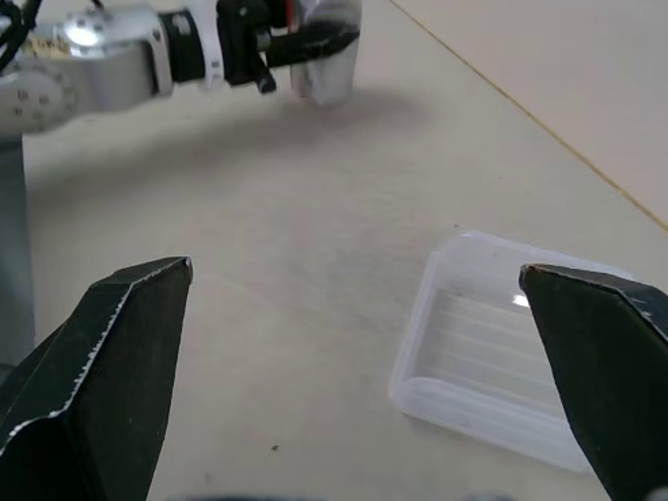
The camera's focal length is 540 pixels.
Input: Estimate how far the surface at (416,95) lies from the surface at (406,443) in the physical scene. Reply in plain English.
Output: Around 0.295m, point to point.
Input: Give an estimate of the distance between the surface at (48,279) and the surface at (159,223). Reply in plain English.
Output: Somewhere around 0.072m.
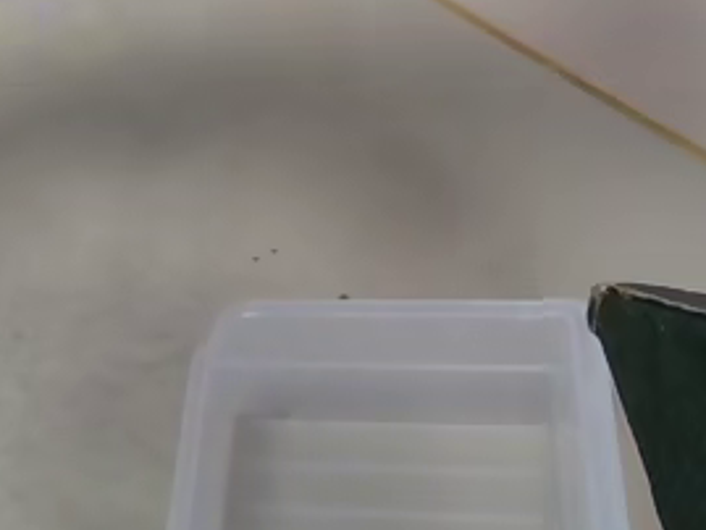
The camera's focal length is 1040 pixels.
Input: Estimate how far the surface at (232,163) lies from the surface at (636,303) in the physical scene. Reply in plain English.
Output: Around 0.273m, point to point.
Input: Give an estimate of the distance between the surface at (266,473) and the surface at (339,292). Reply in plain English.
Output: Somewhere around 0.065m.
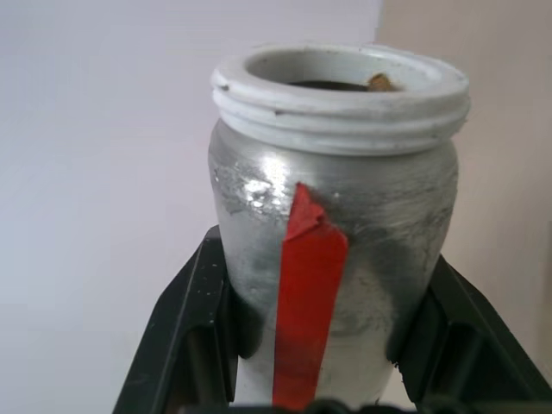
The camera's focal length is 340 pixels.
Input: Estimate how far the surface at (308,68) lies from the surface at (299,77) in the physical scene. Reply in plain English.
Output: Around 0.002m, point to point.
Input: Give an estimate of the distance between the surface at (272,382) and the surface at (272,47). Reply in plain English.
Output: Somewhere around 0.068m.
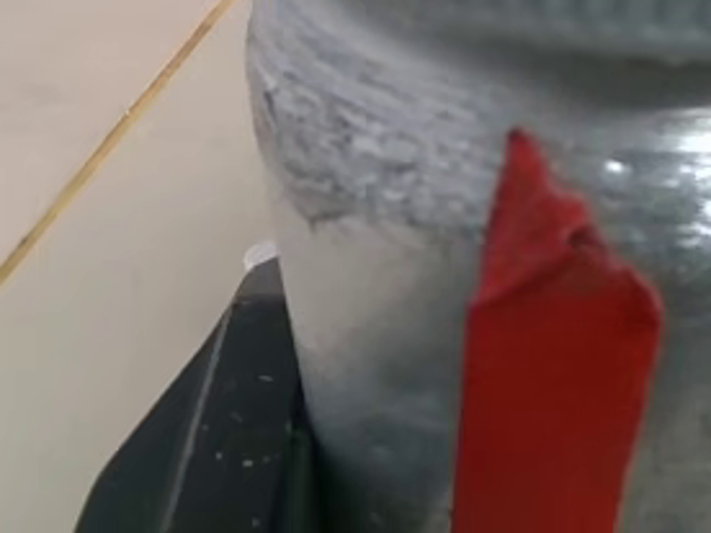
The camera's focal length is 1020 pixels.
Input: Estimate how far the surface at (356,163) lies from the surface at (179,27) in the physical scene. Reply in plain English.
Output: Around 0.405m, point to point.
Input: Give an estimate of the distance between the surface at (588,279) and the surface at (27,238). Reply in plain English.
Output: Somewhere around 0.306m.
